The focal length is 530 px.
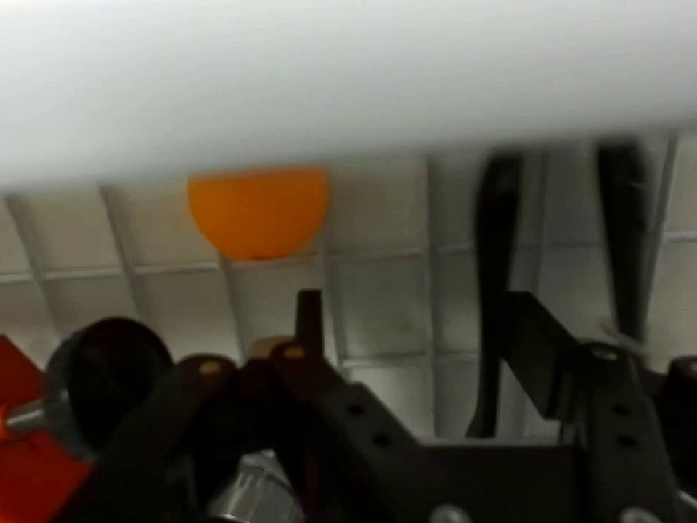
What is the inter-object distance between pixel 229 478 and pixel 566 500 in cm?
6.8

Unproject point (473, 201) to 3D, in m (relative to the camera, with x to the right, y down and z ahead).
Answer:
(0.040, -0.019, 0.174)

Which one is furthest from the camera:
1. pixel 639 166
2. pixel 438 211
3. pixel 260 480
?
pixel 260 480

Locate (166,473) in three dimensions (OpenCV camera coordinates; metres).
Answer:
(-0.029, 0.034, 0.084)

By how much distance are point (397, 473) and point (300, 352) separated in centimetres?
4.9

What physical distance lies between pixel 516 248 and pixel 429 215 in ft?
0.105

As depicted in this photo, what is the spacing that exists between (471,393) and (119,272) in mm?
141

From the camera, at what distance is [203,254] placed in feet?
0.608

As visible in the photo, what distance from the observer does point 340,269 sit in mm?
188

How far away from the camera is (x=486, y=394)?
19.7 cm

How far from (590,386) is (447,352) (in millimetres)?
97

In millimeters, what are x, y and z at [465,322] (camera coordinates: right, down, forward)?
(42, 22, 196)

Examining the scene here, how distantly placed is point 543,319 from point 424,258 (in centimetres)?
5.0

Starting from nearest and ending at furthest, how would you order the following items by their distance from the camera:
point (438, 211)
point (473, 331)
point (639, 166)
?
1. point (639, 166)
2. point (438, 211)
3. point (473, 331)

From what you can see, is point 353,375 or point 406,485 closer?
point 406,485

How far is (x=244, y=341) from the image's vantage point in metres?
0.201

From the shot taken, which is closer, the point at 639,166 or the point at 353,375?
the point at 639,166

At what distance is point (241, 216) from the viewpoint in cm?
14.4

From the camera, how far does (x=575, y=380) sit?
0.118 metres

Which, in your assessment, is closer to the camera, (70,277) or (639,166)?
(639,166)

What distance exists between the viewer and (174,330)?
200 mm

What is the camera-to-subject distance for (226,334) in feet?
0.656

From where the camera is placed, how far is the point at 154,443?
90 millimetres
